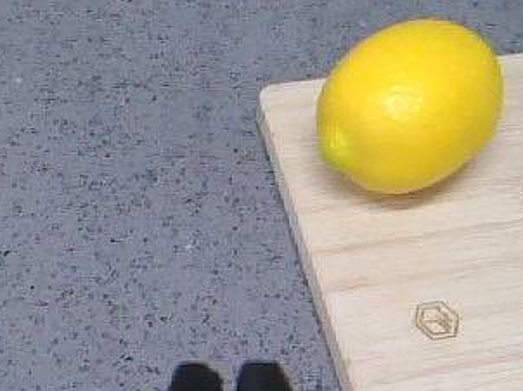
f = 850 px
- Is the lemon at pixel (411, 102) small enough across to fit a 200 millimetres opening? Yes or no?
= Yes
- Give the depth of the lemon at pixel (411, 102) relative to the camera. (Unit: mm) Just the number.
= 323
